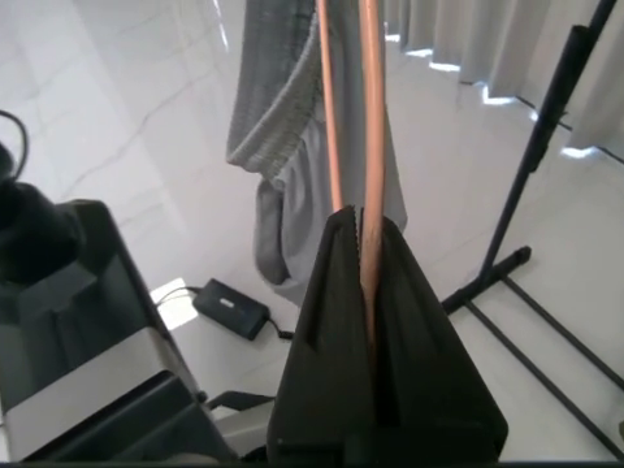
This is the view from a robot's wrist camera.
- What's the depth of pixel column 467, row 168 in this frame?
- The depth is 1.50 m.
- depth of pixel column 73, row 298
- Looks like 0.43 m.
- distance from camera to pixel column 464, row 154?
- 1.54 m, roughly.
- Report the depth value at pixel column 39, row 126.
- I'd estimate 1.83 m.
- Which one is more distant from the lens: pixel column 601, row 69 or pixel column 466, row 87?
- I think pixel column 466, row 87.
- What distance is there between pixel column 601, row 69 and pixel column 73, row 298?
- approx 1.61 m
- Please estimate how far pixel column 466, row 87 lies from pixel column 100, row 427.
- It comes to 1.83 m.
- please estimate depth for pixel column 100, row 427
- Pixel column 100, row 427 sits about 0.36 m away.
